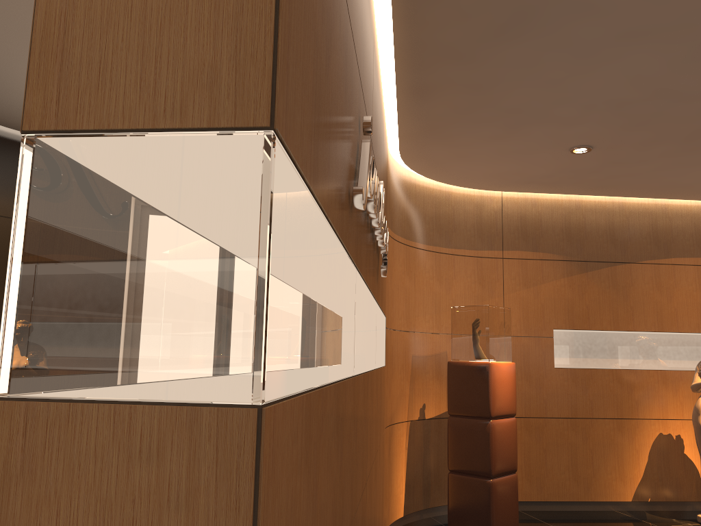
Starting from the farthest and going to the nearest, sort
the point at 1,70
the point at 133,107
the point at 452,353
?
1. the point at 452,353
2. the point at 1,70
3. the point at 133,107

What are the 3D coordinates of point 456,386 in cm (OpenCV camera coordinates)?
(96, 111, 545)

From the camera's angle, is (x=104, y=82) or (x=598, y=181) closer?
(x=104, y=82)

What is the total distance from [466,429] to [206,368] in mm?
4821

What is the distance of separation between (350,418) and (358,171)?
0.91 m

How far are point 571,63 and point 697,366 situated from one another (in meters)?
3.85

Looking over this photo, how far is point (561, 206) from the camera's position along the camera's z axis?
263 inches

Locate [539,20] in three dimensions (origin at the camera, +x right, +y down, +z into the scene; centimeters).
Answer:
(101, -129, 323)

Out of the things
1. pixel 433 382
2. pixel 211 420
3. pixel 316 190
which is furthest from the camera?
pixel 433 382

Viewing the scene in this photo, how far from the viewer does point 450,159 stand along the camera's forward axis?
217 inches

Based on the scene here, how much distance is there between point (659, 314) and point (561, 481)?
2091mm

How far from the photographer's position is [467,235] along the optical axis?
647 centimetres

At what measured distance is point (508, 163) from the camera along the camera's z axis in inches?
220

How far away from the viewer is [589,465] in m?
6.28

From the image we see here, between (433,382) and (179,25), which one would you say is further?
(433,382)

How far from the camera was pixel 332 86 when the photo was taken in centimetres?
154

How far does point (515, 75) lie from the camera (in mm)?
3869

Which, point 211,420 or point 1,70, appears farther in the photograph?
point 1,70

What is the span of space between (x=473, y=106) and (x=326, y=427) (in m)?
3.40

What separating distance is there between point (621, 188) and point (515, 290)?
4.98 ft

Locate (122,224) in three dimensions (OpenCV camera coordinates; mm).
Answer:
(-340, -58, 906)

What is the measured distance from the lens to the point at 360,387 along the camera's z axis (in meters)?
2.48

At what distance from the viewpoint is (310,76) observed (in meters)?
1.21
